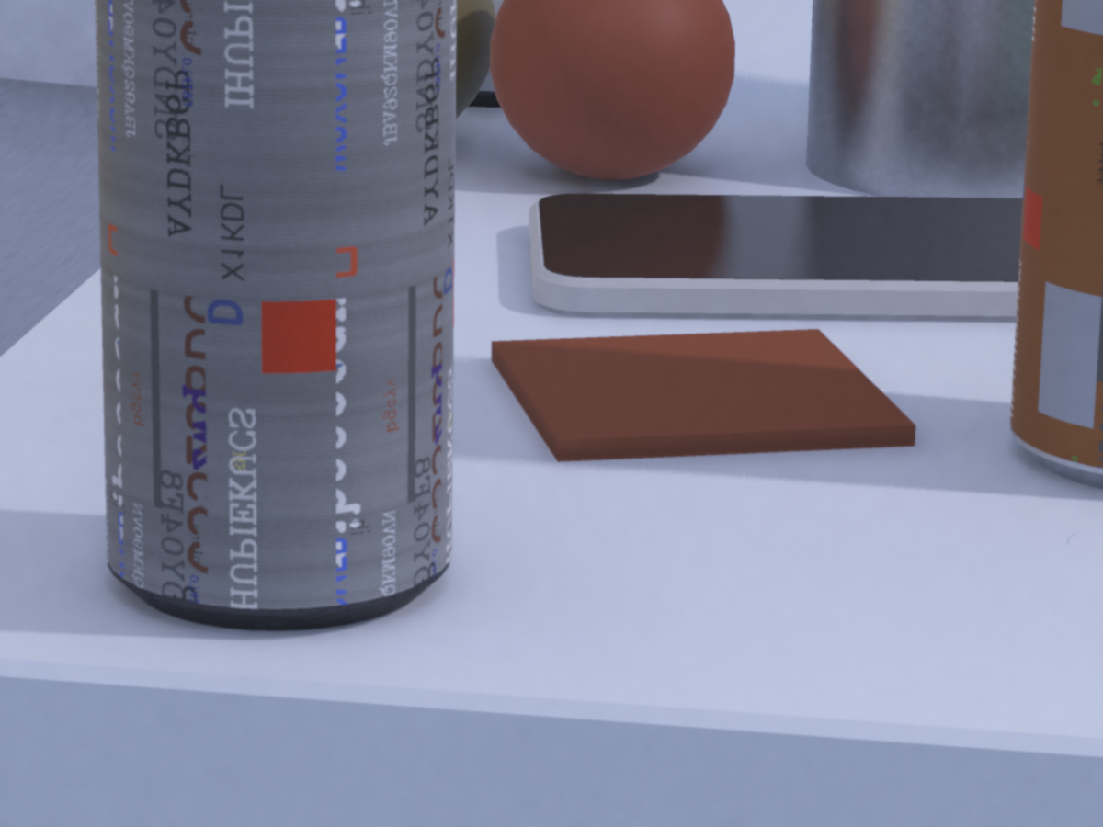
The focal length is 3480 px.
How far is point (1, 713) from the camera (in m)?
0.505
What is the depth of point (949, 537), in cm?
56.5
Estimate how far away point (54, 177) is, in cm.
376.6
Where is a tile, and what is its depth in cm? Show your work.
Pixel: (697, 395)
Endpoints: (518, 401), (878, 388)
Size in the image = sqrt((878 - 518)^2 + (401 - 388)^2) = 360 px
Actual size ≈ 6.6 cm
Distance = focal length * actual size / size in the image = 3480 * 6.6 / 360 = 63.8 cm
